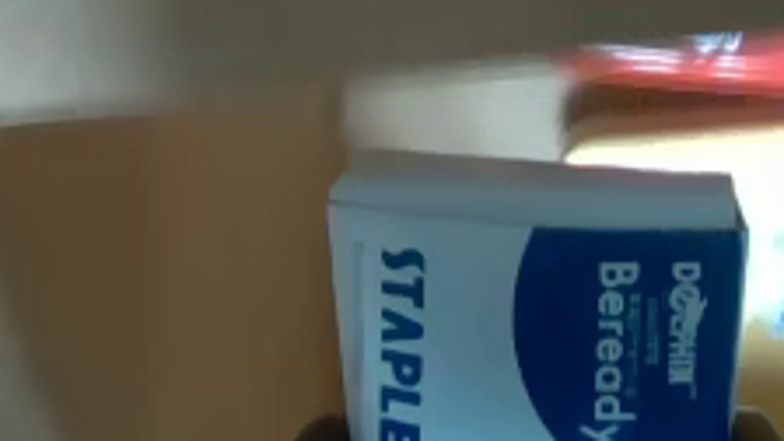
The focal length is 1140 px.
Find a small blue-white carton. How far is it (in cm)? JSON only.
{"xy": [533, 278], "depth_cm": 7.5}
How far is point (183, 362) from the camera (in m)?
0.129
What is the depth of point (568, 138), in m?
0.186
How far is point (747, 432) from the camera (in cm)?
8.6
